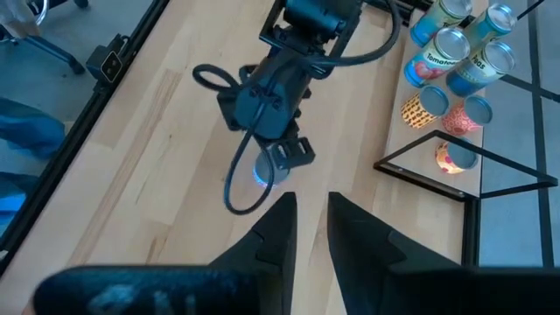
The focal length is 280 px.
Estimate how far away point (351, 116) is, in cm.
59.0
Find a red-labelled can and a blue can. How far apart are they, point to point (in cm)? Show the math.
Red-labelled can: pixel (469, 116), depth ~ 51.9 cm
Blue can: pixel (491, 61), depth ~ 52.2 cm
Difference in the image plane ~ 11.2 cm
Depth difference = 52.2 - 51.9 = 0.3 cm
Straight-line distance = sqrt(difference in the image plane**2 + depth difference**2) = sqrt(11.2**2 + 0.3**2) = 11.2 cm
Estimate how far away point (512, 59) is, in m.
0.530
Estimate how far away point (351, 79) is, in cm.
62.1
